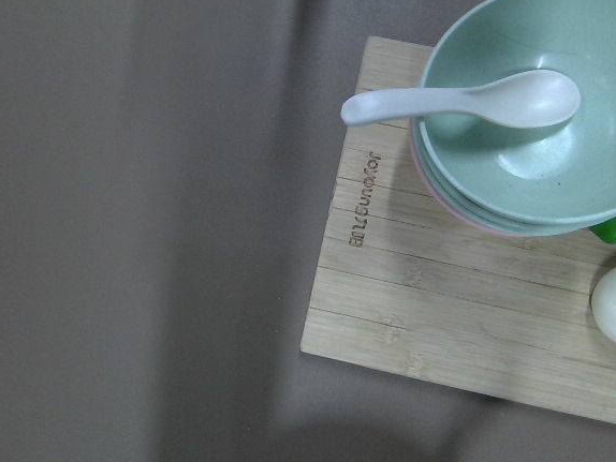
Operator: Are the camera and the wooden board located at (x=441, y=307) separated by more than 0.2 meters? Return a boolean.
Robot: True
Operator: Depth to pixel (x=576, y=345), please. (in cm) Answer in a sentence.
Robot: Pixel (x=576, y=345) sits 35.7 centimeters from the camera.
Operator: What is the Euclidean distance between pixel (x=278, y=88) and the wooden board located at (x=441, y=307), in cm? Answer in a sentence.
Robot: Measured point to point, pixel (x=278, y=88) and the wooden board located at (x=441, y=307) are 20.5 centimeters apart.
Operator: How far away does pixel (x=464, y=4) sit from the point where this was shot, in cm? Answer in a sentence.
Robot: From the viewpoint of this photo, pixel (x=464, y=4) is 37.6 centimeters away.
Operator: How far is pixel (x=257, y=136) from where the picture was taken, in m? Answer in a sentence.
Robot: In camera coordinates, pixel (x=257, y=136) has a depth of 0.382 meters.
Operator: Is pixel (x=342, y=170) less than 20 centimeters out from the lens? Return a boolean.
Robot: False
